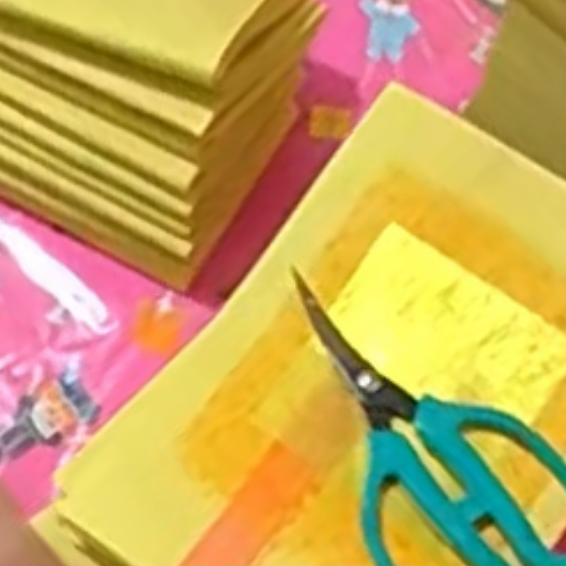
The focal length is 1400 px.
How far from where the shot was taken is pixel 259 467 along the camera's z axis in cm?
53.5

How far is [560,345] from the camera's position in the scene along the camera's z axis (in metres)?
0.553

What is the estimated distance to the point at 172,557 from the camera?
51.3cm

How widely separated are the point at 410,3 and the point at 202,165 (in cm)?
19.5

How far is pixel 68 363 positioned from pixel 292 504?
18.2 cm

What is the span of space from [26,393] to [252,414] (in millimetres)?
162

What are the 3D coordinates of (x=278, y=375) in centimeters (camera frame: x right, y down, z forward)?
(-0.2, 3.6, 55.2)

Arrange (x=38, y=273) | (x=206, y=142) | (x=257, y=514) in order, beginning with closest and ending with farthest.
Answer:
1. (x=257, y=514)
2. (x=206, y=142)
3. (x=38, y=273)

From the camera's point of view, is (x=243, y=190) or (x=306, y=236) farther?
(x=243, y=190)

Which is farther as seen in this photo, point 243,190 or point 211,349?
point 243,190

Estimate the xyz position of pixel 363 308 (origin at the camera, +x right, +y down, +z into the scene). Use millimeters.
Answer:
(32, 10, 558)

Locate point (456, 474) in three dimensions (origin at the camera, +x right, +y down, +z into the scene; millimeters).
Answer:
(66, 74, 543)

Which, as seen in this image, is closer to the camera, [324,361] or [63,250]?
[324,361]

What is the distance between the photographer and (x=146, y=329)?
680mm

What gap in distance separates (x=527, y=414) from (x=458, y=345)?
0.038 metres

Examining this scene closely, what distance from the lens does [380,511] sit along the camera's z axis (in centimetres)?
53.5

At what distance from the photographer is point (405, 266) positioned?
1.838 ft

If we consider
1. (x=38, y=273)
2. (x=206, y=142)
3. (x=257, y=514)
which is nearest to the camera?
(x=257, y=514)

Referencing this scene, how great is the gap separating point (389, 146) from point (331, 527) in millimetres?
158

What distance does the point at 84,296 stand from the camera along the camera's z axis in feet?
2.222

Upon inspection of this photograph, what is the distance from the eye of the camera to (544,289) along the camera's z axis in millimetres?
563

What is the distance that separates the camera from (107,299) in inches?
26.76

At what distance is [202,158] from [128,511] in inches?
6.53
